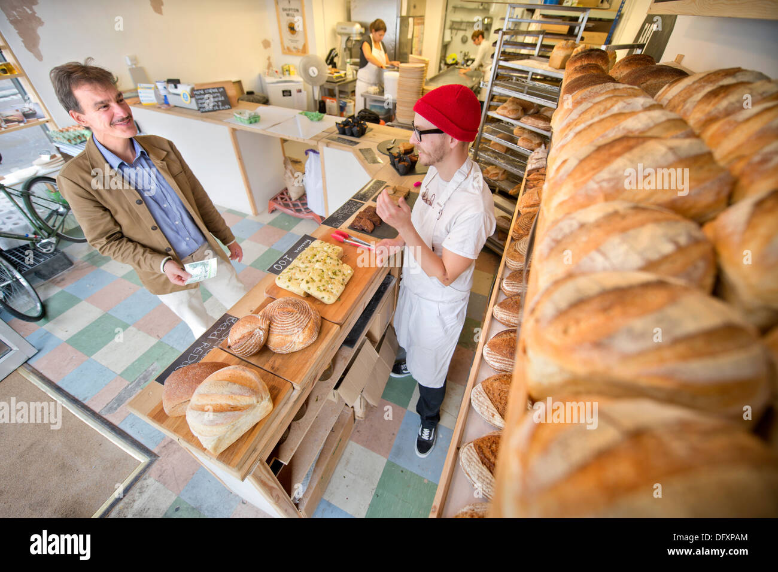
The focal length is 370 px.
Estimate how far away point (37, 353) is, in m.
2.049
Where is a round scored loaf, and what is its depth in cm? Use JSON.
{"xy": [643, 344], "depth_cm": 45.1}
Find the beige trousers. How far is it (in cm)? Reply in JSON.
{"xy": [194, 296], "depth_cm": 178.0}
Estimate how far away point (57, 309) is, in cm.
229.9
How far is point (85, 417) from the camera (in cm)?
178.1
